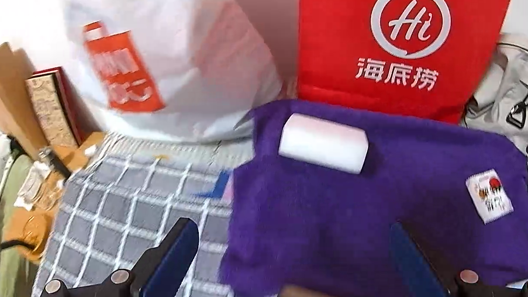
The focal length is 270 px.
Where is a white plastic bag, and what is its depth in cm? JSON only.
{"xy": [148, 23], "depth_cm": 16.0}
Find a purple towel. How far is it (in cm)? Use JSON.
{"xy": [363, 217], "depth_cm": 25.3}
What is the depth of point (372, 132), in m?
0.31
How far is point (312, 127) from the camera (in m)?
0.25
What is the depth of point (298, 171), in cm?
25.7
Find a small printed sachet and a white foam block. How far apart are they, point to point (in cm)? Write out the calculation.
Small printed sachet: at (489, 195), depth ≈ 26.4 cm
White foam block: at (323, 142), depth ≈ 24.4 cm
Gap across the image ≈ 22.8 cm
Depth gap = 26.4 - 24.4 = 2.0 cm
Distance = √(gap across the image² + depth gap²) = √(22.8² + 2.0²) = 22.9 cm
